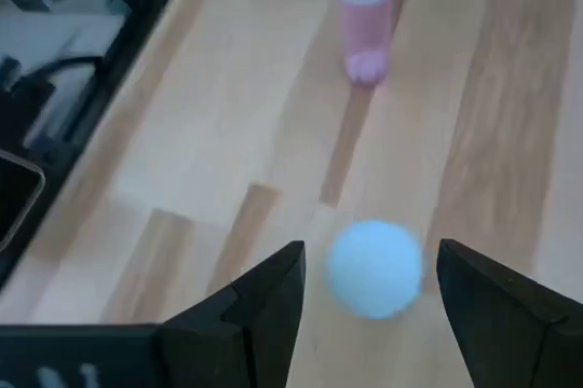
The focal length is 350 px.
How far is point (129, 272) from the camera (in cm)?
16.3
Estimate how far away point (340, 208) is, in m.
0.163
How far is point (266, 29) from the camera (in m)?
0.200
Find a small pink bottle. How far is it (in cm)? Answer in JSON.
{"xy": [368, 16], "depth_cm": 13.9}
